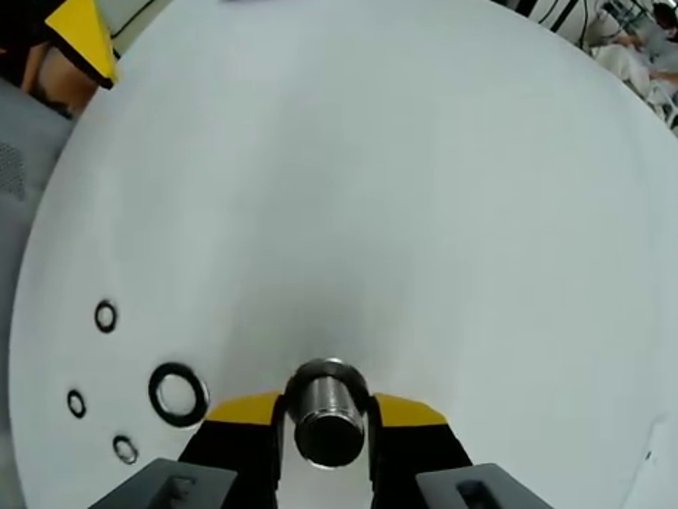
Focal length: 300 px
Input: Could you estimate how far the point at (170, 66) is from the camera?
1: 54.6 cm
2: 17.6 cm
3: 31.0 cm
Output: 2
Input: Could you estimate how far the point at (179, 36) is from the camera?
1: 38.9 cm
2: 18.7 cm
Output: 2
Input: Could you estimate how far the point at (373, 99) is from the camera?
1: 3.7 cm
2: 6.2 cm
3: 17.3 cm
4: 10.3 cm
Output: 3
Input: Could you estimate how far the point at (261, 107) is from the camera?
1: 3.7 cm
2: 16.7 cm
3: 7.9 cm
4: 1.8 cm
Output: 2
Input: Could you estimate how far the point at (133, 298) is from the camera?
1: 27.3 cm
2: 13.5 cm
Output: 2
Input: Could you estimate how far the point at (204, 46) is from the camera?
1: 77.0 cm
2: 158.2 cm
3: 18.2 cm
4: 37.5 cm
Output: 3
